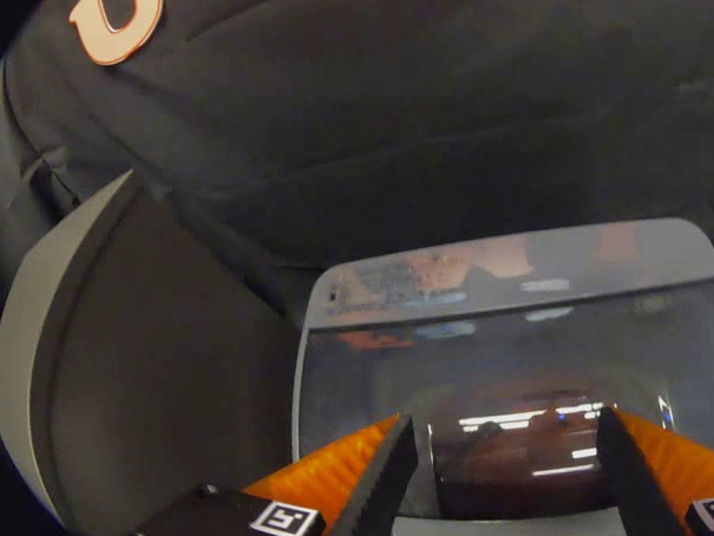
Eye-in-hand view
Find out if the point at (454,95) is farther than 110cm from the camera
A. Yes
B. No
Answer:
B
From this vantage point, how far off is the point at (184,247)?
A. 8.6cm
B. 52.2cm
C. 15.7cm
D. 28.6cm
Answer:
D
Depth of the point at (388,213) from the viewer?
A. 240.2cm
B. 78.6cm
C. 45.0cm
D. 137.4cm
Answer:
B
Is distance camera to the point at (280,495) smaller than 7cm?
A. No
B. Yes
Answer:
A
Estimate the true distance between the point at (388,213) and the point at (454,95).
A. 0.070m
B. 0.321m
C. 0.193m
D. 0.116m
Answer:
B
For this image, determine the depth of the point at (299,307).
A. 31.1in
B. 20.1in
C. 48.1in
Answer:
C
